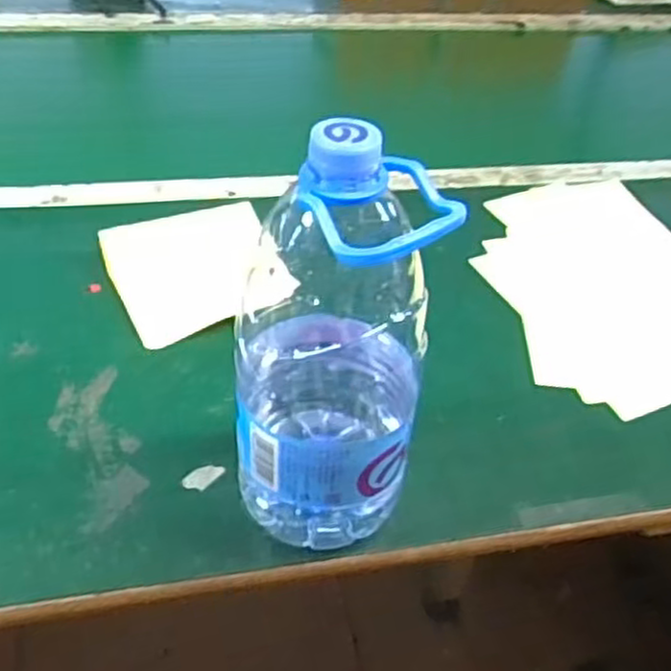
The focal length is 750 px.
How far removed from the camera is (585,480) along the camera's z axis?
1.685 feet

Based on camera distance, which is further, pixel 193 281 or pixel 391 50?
pixel 391 50

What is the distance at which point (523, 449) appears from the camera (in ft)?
1.750

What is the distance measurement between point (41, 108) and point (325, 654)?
104.5 cm

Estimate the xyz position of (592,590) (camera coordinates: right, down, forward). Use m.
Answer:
(0.391, 0.388, 1.142)

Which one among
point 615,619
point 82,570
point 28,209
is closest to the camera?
point 82,570

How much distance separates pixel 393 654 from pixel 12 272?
925 mm

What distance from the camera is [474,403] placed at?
558 millimetres

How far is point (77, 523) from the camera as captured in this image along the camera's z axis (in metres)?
0.460

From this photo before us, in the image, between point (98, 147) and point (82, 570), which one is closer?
point (82, 570)

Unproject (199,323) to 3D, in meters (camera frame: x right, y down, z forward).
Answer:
(-0.104, -0.009, 0.577)

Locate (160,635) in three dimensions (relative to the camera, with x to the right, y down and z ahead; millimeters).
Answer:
(-274, 469, 1186)

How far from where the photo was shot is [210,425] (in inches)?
20.70

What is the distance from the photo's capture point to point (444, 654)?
1241mm

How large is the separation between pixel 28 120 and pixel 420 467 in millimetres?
1099

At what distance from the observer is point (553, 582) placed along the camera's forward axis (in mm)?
1178

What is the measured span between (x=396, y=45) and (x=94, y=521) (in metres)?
1.010

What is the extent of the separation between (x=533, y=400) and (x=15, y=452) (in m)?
0.365

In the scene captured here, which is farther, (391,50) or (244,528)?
(391,50)

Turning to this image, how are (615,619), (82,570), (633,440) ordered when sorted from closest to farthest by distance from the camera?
(82,570)
(633,440)
(615,619)

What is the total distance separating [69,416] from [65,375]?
3.9 centimetres

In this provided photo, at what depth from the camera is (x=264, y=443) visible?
1.317ft

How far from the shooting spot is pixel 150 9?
3.560 ft
